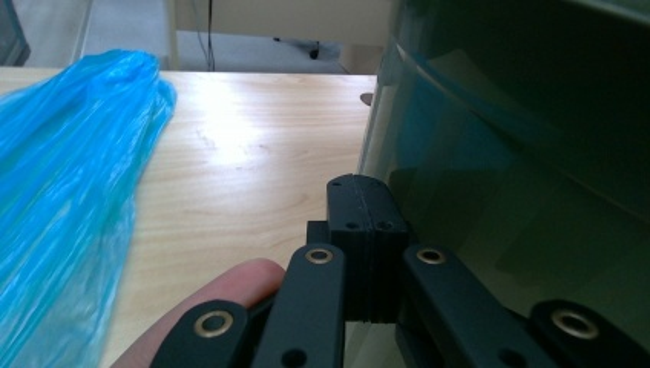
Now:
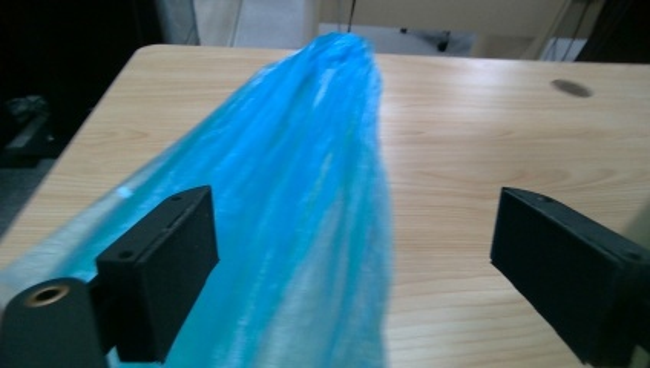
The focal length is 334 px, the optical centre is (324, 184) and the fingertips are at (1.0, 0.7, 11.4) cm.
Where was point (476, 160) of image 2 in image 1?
[261, 187]
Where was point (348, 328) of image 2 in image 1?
out of view
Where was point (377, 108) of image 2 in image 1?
[152, 137]
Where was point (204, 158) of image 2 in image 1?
out of view
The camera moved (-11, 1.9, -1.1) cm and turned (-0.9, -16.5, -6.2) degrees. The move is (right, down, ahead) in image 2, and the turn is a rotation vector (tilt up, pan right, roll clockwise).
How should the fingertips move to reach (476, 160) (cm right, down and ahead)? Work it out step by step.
Same point in image 1: (261, 187)
Lens distortion: small
Corrected for the turn = (261, 187) rotated by (0.9, 16.5, 6.2) degrees = (358, 180)
Disparity in x = 358 - 476 = -118 px
Pixels from centre = 358 - 324 = 34 px
Depth = (focal length * move right - pixels from centre * move ahead) / disparity = (334 * (-11) - 34 * (-1.1)) / (-118) = (-3674 - (-37.4)) / (-118) = -3636.6 / (-118) = 30.8 cm
Right of the camera = (x - centre x) * depth / focal length = (476 - 324) * 30.8 / 334 = 14.0 cm
Down from the camera = (y - centre y) * depth / focal length = (160 - 184) * 30.8 / 334 = -2.2 cm
Offset = (right, down, depth) - fingertips = (14.0, -2.2, 30.8) - (1.0, 0.7, 11.4) = (13.0, -2.9, 19.4) cm
Between the fingers? no
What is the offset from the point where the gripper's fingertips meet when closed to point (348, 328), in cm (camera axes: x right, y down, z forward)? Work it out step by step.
Same point in image 1: out of view, so can't triangulate
Estimated depth ~ 17.9 cm
Right of the camera = (x - centre x) * depth / focal length = (348 - 324) * 17.9 / 334 = 1.3 cm
Down from the camera = (y - centre y) * depth / focal length = (328 - 184) * 17.9 / 334 = 7.7 cm
Offset = (right, down, depth) - fingertips = (1.3, 7.7, 17.9) - (1.0, 0.7, 11.4) = (0.3, 7.0, 6.5) cm
Between the fingers? no
